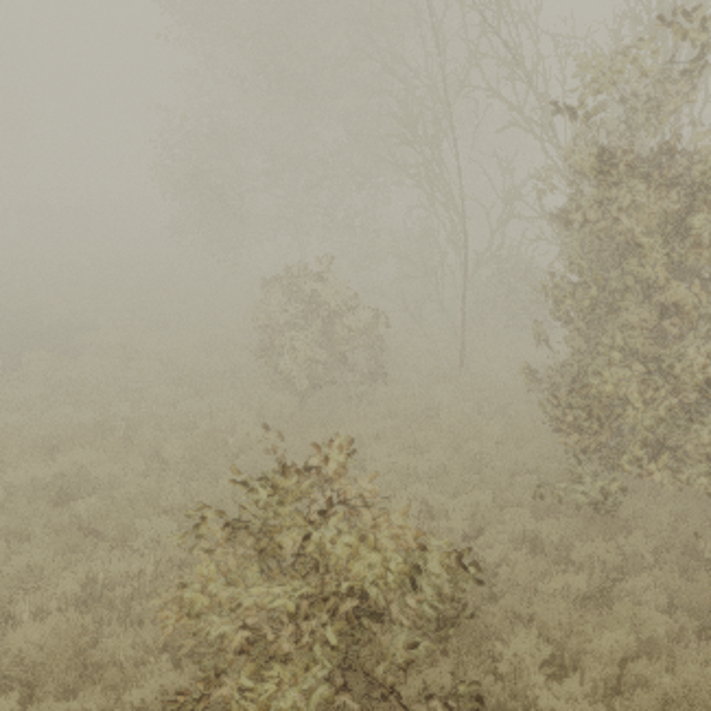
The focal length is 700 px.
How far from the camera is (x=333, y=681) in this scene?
5.41m

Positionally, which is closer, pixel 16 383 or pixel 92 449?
pixel 92 449

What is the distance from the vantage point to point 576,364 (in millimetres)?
9770

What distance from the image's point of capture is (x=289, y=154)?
25.6 meters

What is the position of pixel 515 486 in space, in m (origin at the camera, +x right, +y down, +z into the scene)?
(2.47, 2.00, 10.35)

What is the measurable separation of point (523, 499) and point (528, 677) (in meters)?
4.09

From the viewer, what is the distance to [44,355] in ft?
53.9

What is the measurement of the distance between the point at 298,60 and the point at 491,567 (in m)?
19.3

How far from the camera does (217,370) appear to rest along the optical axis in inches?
647

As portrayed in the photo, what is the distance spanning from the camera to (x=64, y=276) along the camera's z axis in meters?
27.9

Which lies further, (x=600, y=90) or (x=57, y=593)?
(x=57, y=593)

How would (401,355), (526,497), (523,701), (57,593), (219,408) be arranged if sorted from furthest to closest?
1. (401,355)
2. (219,408)
3. (526,497)
4. (57,593)
5. (523,701)

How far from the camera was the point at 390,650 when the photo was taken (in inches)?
199

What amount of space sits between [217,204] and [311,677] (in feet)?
74.1

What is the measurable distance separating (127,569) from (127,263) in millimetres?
24089

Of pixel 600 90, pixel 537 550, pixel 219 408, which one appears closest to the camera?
pixel 600 90

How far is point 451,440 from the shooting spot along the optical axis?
1151 cm

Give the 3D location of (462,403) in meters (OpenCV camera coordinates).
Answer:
(2.24, 0.98, 13.95)

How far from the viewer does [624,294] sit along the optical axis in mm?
7896

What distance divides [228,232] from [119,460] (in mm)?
15315

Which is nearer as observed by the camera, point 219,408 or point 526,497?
point 526,497

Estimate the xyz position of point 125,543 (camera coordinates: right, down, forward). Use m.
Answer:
(-2.61, 2.23, 8.83)
